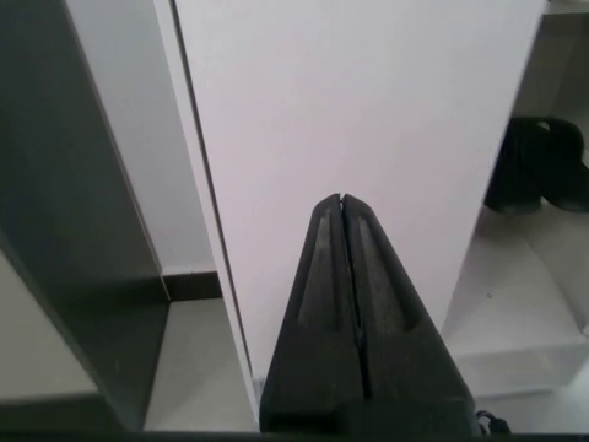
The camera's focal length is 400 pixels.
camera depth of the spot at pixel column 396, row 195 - 35 cm
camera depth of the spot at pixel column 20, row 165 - 37 cm
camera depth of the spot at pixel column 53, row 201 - 42 cm
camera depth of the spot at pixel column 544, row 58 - 54 cm
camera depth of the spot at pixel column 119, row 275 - 56 cm
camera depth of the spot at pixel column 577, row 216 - 53 cm
